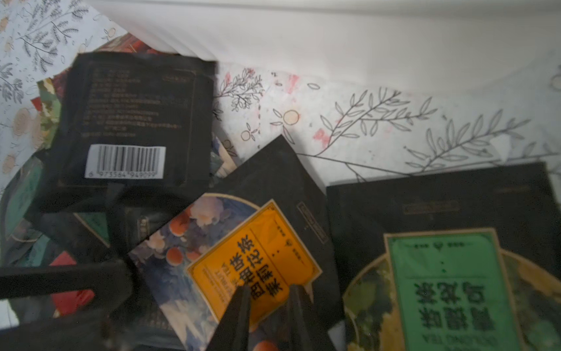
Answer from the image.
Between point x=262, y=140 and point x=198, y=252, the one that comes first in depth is point x=198, y=252.
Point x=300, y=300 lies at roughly 8 cm from the camera.
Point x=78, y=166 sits 10 cm from the camera.
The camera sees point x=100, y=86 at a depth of 12 cm.
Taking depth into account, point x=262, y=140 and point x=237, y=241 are 5 cm apart.
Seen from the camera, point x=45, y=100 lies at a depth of 14 cm.
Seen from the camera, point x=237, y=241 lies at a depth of 10 cm.
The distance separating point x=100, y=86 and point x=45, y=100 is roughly 6 cm.
